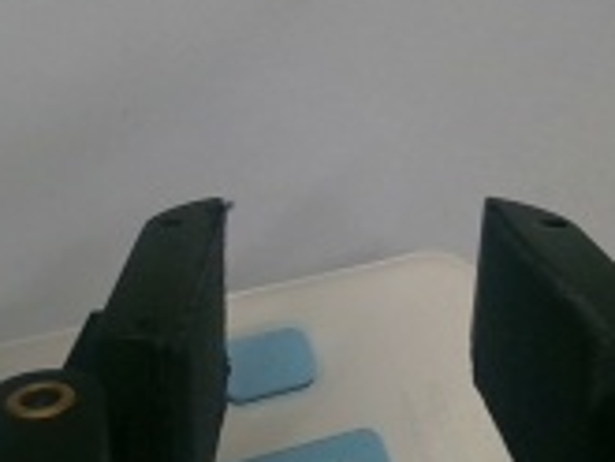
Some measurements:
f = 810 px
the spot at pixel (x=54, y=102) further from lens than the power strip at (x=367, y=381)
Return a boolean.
true
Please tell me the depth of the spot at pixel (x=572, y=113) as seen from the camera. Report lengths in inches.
9.1in
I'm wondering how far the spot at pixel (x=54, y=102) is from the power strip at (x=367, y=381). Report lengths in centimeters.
10.8cm
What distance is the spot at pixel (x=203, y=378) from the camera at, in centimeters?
8.3cm
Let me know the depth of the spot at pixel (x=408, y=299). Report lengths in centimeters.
16.7cm
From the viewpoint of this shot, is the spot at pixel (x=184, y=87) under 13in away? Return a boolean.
true
